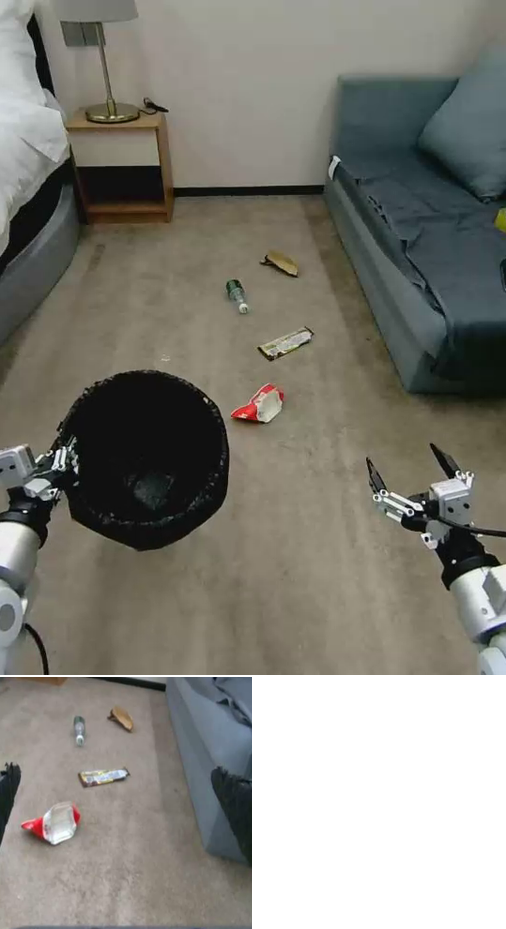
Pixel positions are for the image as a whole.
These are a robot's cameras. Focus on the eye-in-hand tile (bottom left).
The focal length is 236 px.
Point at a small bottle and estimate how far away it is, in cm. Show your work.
Pixel: (79, 730)
Edges: (79, 715), (79, 746)
Span in pixels = 746 − 715 = 31 px
True span ≈ 14.0 cm
Distance = focal length × true span / span in pixels = 236 × 14.0 / 31 = 106.6 cm
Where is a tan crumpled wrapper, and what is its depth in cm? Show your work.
Pixel: (121, 718)
Edges: (111, 710), (133, 725)
Span in pixels = √((133 − 111)² + (725 − 710)²) = 27 px
True span ≈ 14.9 cm
Distance = focal length × true span / span in pixels = 236 × 14.9 / 27 = 130.2 cm
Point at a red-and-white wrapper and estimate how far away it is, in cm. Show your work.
Pixel: (53, 823)
Edges: (36, 836), (79, 812)
Span in pixels = √((79 − 36)² + (836 − 812)²) = 49 px
True span ≈ 12.9 cm
Distance = focal length × true span / span in pixels = 236 × 12.9 / 49 = 62.1 cm
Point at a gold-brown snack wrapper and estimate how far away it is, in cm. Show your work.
Pixel: (103, 777)
Edges: (79, 779), (129, 775)
Span in pixels = √((129 − 79)² + (779 − 775)²) = 50 px
True span ≈ 20.2 cm
Distance = focal length × true span / span in pixels = 236 × 20.2 / 50 = 95.3 cm
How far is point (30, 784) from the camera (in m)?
0.834
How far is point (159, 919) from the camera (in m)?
0.520
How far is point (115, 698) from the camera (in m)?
1.653
